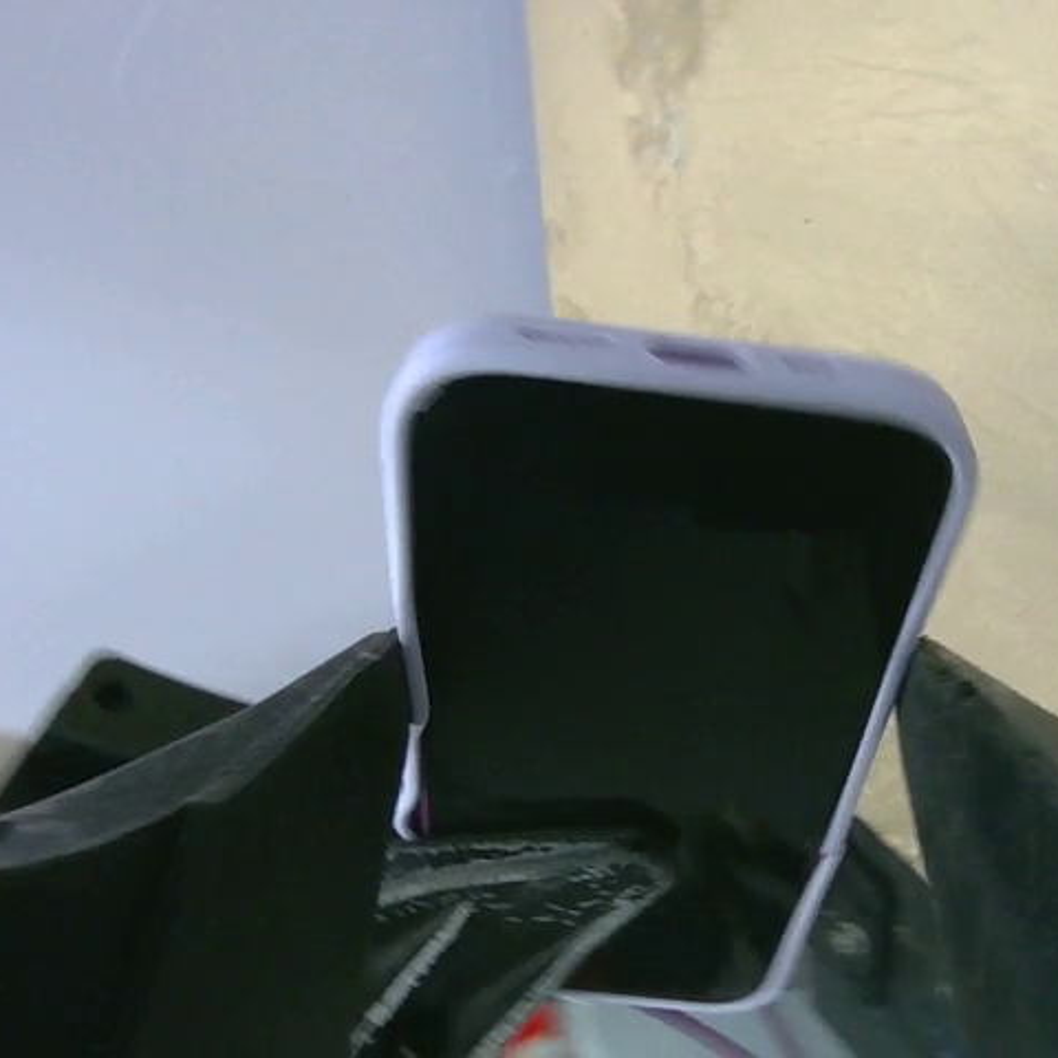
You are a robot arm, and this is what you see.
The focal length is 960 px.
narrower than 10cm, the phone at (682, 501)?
Yes.
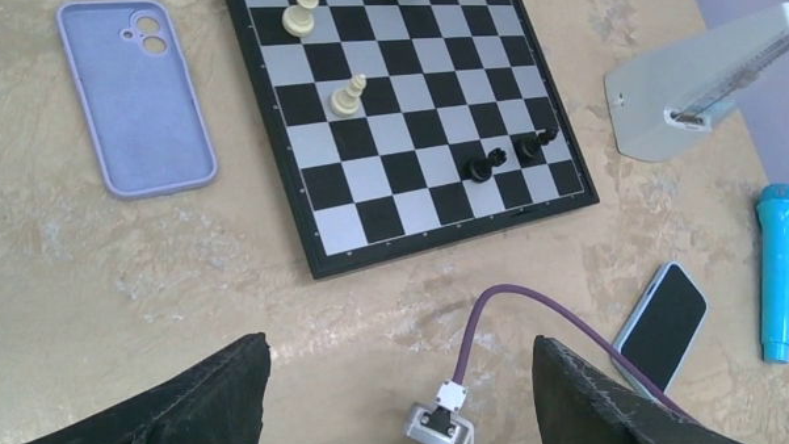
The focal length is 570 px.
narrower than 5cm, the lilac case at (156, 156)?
No.
